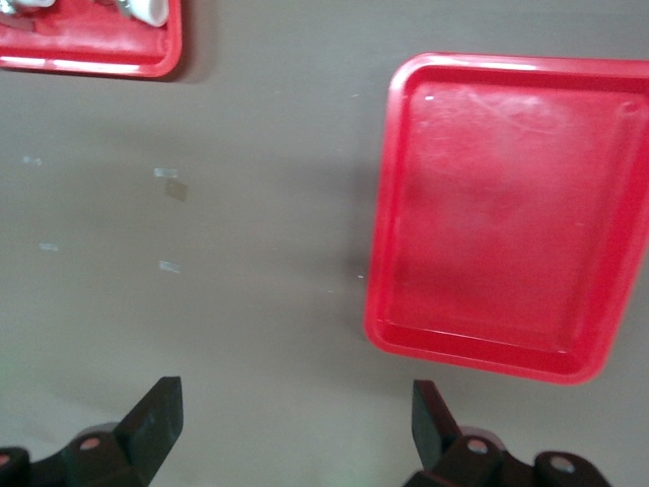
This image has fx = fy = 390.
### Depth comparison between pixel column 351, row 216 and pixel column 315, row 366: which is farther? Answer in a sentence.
Pixel column 315, row 366 lies farther out.

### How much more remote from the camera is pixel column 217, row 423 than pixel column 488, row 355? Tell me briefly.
Around 16.0 cm, I think.

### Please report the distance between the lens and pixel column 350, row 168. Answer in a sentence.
I'd estimate 44.8 cm.

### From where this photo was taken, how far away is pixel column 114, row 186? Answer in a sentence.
Pixel column 114, row 186 sits about 52.8 cm away.

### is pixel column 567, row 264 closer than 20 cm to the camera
no

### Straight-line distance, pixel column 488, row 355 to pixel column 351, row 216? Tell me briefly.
Around 22.8 cm.

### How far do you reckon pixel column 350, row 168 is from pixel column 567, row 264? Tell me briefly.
About 26.0 cm, straight-line.

